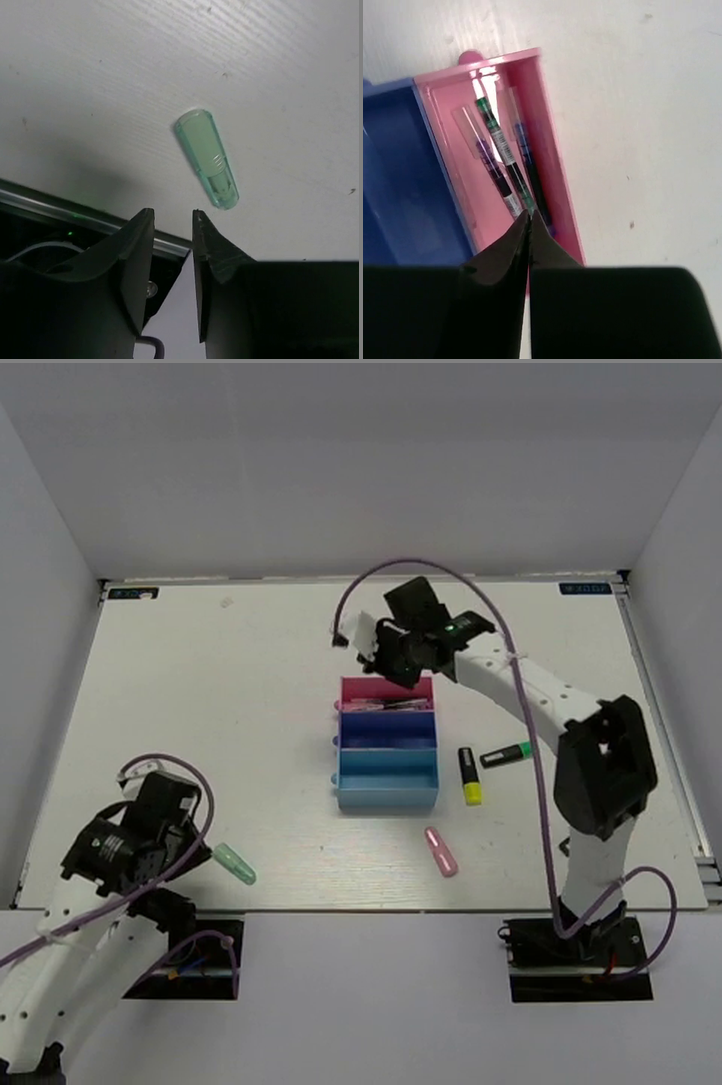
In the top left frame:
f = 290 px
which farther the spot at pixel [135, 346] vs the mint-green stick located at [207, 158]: mint-green stick located at [207, 158]
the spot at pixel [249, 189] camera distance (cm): 25
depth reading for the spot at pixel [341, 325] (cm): 3
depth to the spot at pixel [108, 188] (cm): 23
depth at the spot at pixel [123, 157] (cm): 22
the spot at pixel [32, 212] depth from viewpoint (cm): 22
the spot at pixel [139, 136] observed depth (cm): 22
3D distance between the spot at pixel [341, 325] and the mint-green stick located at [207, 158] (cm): 19
